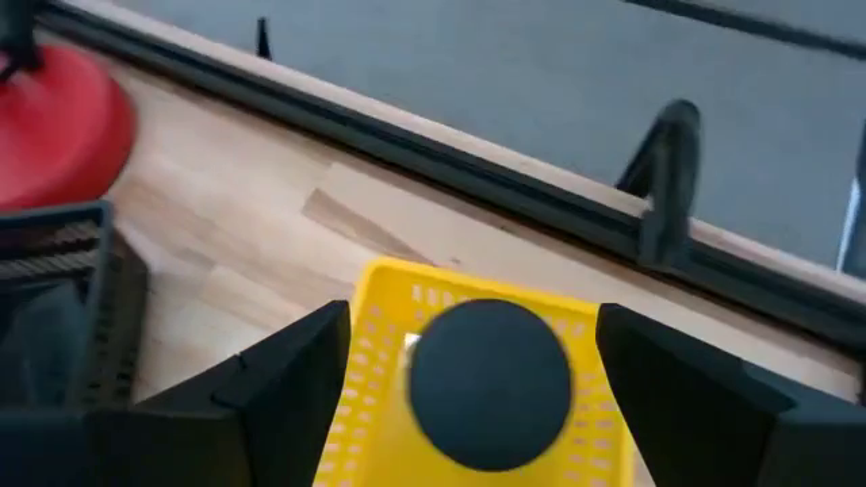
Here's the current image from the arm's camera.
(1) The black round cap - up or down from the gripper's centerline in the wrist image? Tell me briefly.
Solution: Looks like down.
